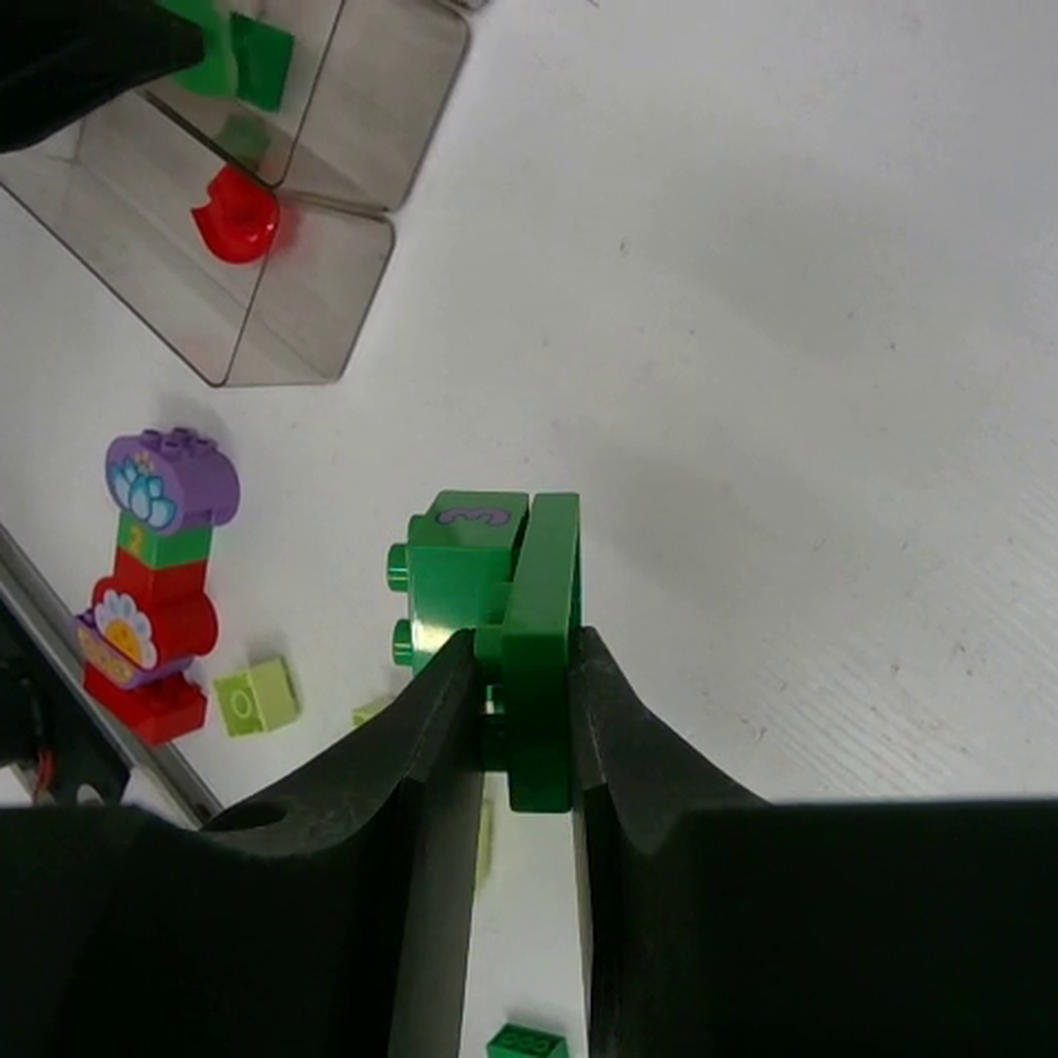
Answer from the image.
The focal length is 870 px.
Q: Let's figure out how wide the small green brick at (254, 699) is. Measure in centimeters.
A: 3.7
